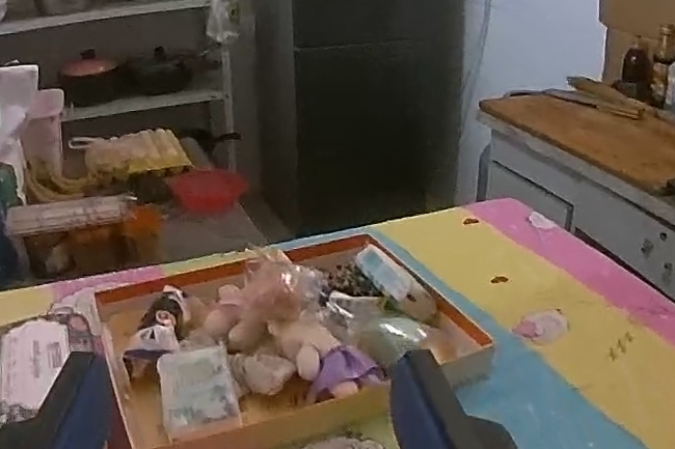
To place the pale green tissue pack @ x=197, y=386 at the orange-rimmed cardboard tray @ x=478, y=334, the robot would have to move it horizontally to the right in the image.
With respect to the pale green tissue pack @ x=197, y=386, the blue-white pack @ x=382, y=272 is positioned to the right in the frame.
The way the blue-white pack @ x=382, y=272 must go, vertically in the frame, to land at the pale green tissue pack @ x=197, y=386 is down.
